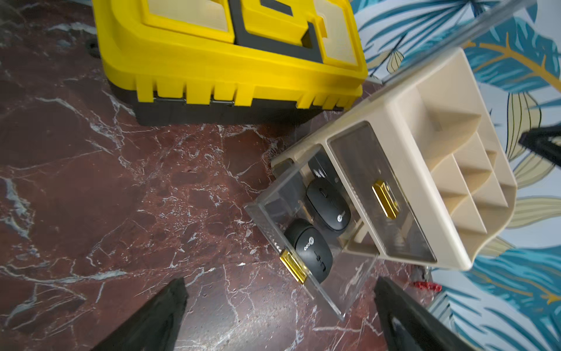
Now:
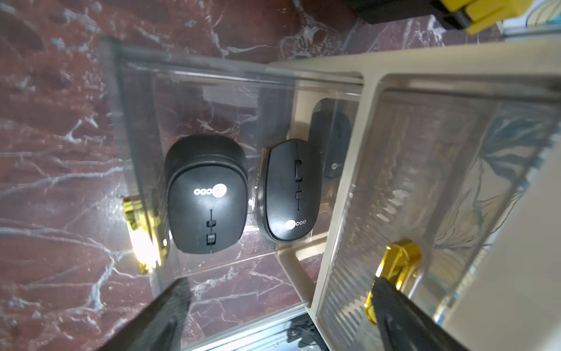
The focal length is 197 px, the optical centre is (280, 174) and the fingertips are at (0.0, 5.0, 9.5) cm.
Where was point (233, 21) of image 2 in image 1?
[235, 161]
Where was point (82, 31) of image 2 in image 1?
[170, 203]
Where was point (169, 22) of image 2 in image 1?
[207, 178]
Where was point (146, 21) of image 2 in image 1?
[196, 183]
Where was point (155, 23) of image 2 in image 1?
[200, 182]
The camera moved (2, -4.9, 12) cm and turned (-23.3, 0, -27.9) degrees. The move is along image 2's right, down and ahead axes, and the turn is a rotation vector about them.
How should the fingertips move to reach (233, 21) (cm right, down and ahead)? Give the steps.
Match in image 1: (235, 161)
Lens distortion: small, but non-square pixels can throw off triangulation
Depth ~ 20.2 cm
Right of the camera ~ -4.8 cm
Down from the camera ~ -14.8 cm
Offset = (right, down, depth) - fingertips = (-4.8, -14.8, 20.2) - (0.0, 5.0, 9.5) = (-4.8, -19.8, 10.7) cm
Between the fingers? no
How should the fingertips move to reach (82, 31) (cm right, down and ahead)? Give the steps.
Match in image 1: (170, 203)
Lens distortion: small
Without the rotation = (170, 203) rotated by (23.3, 0, 27.9) degrees = (181, 64)
Shift in x = 181 - 82 = 99 px
Pixels from centre = 181 - 280 = -99 px
Depth = (focal length * move right - pixels from centre * move ahead) / shift = (197 * 2 - (-99) * 12) / 99 = (394 - (-1188)) / 99 = 1582 / 99 = 16.0 cm
Right of the camera ~ -16.1 cm
Down from the camera ~ -11.0 cm
Offset = (right, down, depth) - fingertips = (-16.1, -11.0, 16.0) - (0.0, 5.0, 9.5) = (-16.1, -16.0, 6.5) cm
Between the fingers? no
